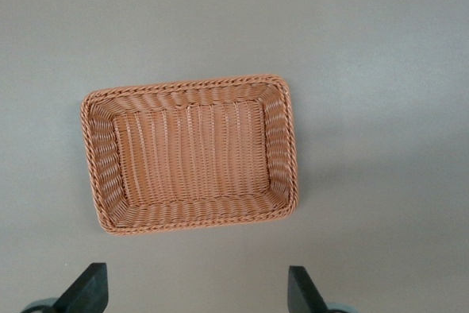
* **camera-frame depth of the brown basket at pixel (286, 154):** 53 centimeters
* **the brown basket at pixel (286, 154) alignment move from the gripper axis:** right by 13 centimeters, up by 5 centimeters
